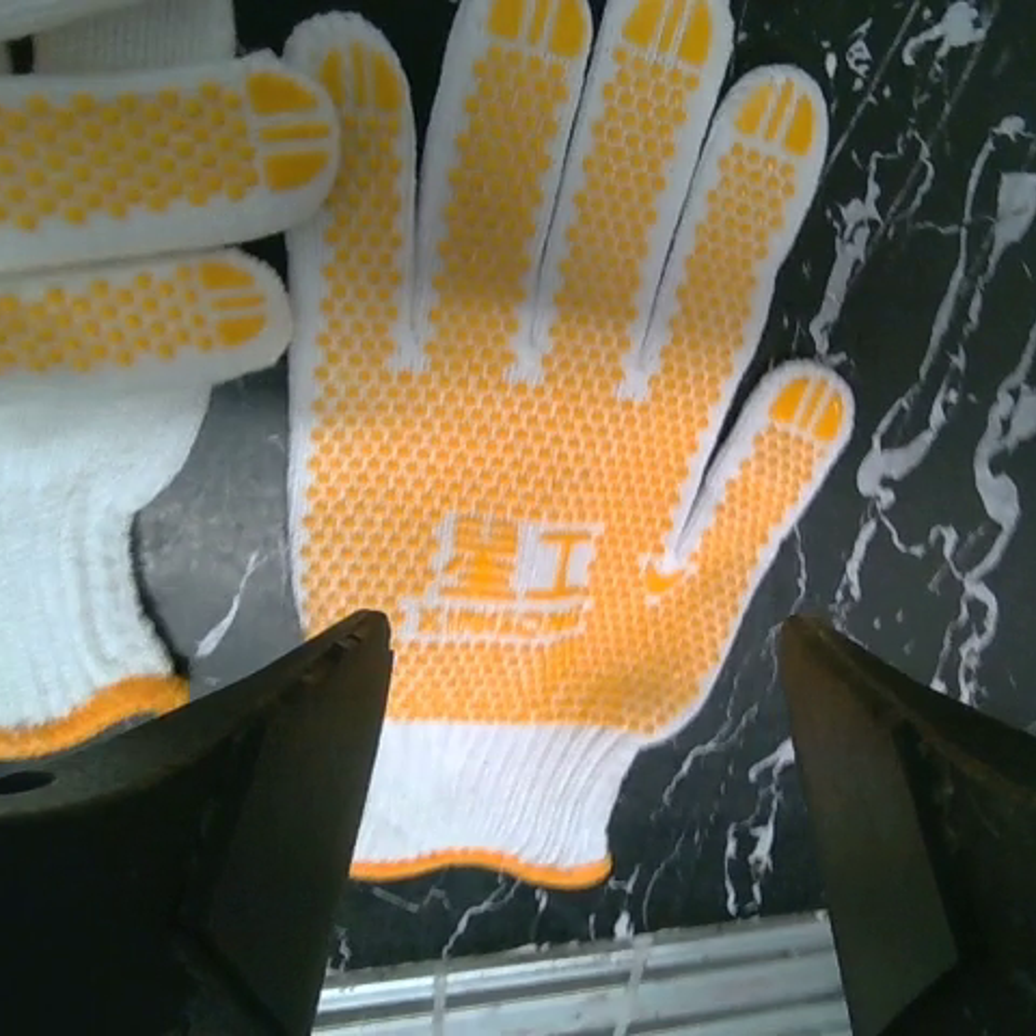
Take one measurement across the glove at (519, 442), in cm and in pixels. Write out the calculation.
Real size ≈ 13.9 cm
Edge pixels: (293, 445), (844, 440)
Size in the image = sqrt((844 - 293)^2 + (445 - 440)^2) = 551 px
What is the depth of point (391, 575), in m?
0.200
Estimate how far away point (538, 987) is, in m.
0.293
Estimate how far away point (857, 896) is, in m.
0.107
